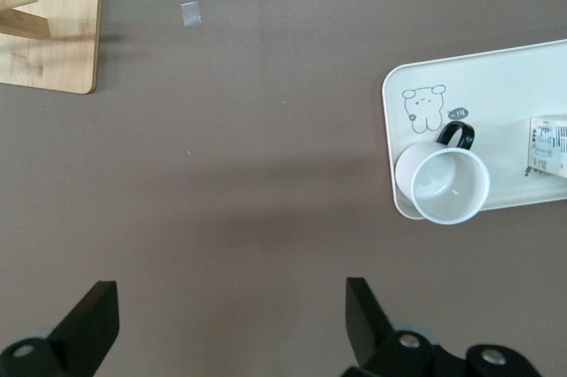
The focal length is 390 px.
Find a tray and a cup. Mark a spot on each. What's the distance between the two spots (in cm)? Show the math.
Tray: pixel (493, 90), depth: about 52.6 cm
Cup: pixel (442, 178), depth: about 54.5 cm
Gap across the image: about 13.6 cm
Depth gap = 54.5 - 52.6 = 1.9 cm
Total distance = sqrt(gap across the image^2 + depth gap^2) = sqrt(13.6^2 + 1.9^2) = 13.7 cm
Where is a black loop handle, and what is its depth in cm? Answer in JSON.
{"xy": [453, 127], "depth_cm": 51.0}
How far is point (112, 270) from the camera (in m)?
0.583
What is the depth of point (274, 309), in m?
0.584
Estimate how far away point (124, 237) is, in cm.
57.5
